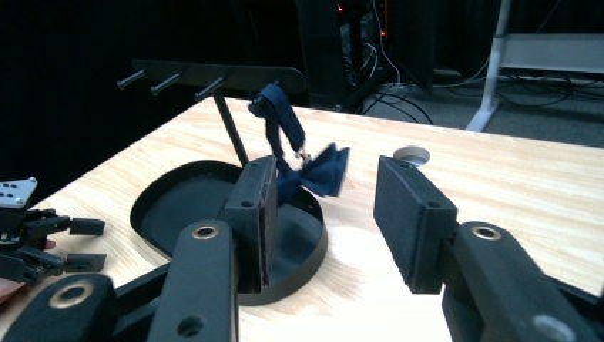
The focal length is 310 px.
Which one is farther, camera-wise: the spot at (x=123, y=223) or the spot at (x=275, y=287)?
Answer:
The spot at (x=123, y=223)
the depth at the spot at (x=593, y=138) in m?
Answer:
1.28 meters
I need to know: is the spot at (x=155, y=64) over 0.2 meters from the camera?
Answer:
Yes
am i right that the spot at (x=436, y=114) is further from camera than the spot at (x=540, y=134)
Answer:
Yes
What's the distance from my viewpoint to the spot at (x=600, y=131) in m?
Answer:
1.31 meters
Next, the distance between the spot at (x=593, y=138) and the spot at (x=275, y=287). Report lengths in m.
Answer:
1.61 meters
